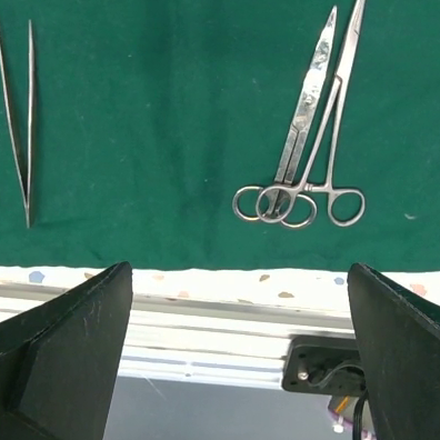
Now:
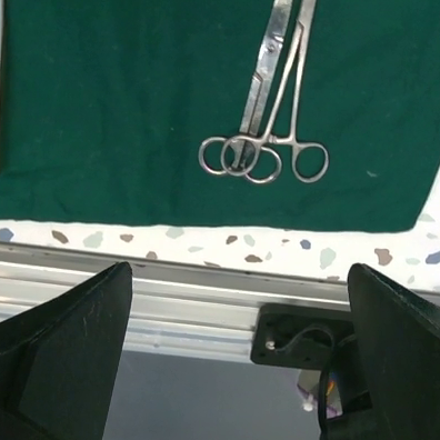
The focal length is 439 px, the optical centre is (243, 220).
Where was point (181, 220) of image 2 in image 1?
[215, 264]
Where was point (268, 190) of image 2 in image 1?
[303, 234]
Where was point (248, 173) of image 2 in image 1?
[283, 219]
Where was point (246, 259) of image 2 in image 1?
[279, 296]
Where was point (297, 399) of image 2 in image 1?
[327, 421]
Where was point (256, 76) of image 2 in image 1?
[292, 128]
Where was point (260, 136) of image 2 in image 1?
[295, 184]
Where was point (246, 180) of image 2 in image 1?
[280, 225]
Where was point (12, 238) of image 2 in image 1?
[44, 279]
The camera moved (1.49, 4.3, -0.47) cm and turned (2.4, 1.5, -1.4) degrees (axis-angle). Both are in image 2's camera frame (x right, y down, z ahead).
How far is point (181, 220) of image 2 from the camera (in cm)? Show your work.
In image 1: (215, 264)
Lens distortion: small
Without the rotation = (215, 264) rotated by (-2.4, -1.5, 1.4) degrees = (202, 282)
Parallax in y = 282 − 220 = 62 px
Pixels from centre = 282 − 220 = 62 px
Depth = (focal length × move down − pixels from centre × move ahead) / parallax = (439 × 4.3 − 62 × (-0.47)) / 62 = (1887.7 − (-29.14)) / 62 = 1916.84 / 62 = 30.9 cm
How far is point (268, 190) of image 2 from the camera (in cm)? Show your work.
In image 1: (303, 234)
Lens distortion: small
Without the rotation = (303, 234) rotated by (-2.4, -1.5, 1.4) degrees = (291, 254)
Parallax in y = 254 − 190 = 64 px
Pixels from centre = 254 − 220 = 34 px
Depth = (focal length × move down − pixels from centre × move ahead) / parallax = (439 × 4.3 − 34 × (-0.47)) / 64 = (1887.7 − (-15.98)) / 64 = 1903.68 / 64 = 29.7 cm
